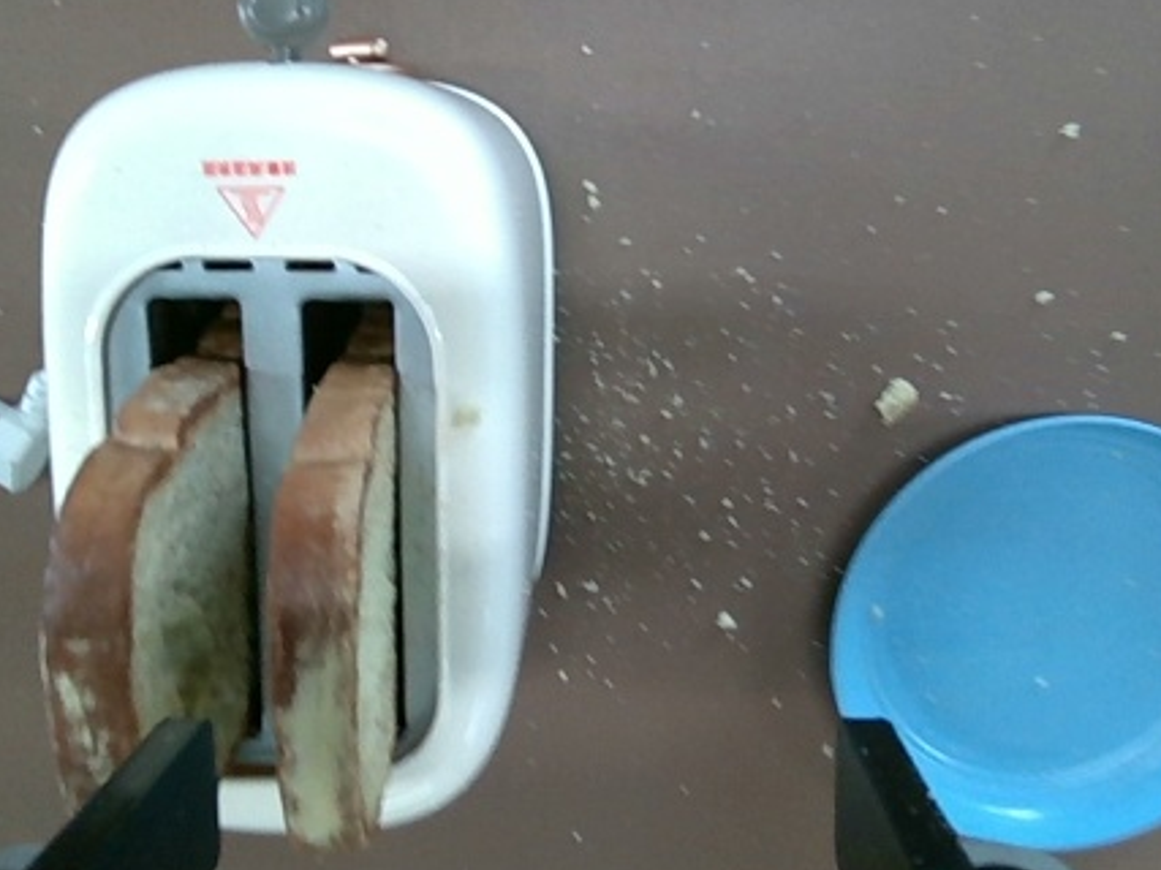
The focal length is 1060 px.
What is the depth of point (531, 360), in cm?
32.0
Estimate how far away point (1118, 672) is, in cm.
46.9
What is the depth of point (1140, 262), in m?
0.442
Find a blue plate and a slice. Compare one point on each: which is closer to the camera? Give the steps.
Blue plate: pixel (1067, 615), depth ~ 46.4 cm
Slice: pixel (335, 509), depth ~ 22.4 cm
Comparison: 22.4 < 46.4
Closer: slice
